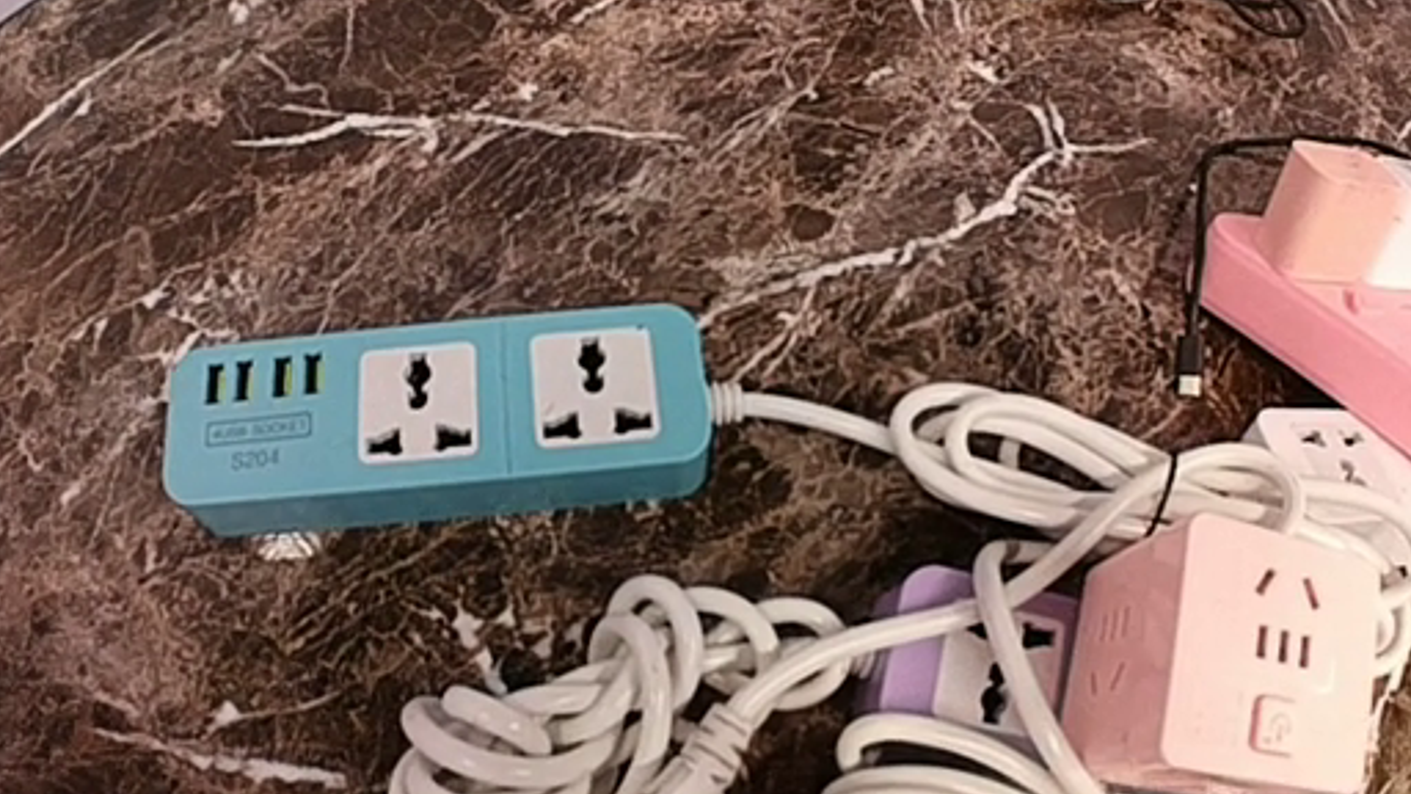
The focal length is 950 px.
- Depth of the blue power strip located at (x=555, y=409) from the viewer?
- 25.1 centimetres
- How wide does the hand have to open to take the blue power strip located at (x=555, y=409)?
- 5.3 centimetres
